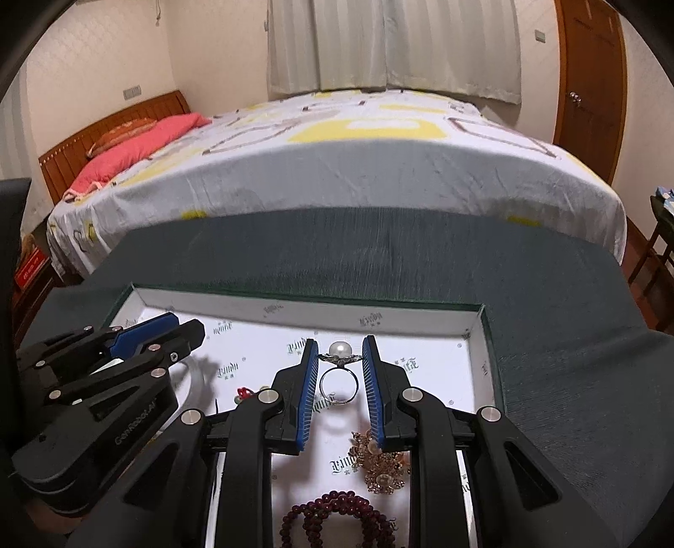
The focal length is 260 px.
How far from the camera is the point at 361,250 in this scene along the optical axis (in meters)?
0.283

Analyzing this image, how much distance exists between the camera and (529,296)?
0.672 ft

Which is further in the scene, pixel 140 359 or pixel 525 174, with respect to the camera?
pixel 525 174

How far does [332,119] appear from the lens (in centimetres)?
50.5

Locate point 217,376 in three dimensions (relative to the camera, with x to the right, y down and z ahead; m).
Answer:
(-0.093, 0.071, 0.170)

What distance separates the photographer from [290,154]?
349mm

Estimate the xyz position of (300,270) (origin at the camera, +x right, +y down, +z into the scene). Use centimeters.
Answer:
(-4.2, -1.3, 27.0)

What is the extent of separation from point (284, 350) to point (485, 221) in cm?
29.9

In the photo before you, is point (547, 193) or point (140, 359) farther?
point (547, 193)

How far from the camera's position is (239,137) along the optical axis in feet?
1.753

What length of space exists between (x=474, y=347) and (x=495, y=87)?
177.3 cm

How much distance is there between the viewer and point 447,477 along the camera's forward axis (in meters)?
0.042

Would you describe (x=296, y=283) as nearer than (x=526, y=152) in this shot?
Yes

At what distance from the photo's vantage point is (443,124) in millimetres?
404

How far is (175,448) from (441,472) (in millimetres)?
67

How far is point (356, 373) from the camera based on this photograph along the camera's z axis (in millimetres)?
164

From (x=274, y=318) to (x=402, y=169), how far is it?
262 mm
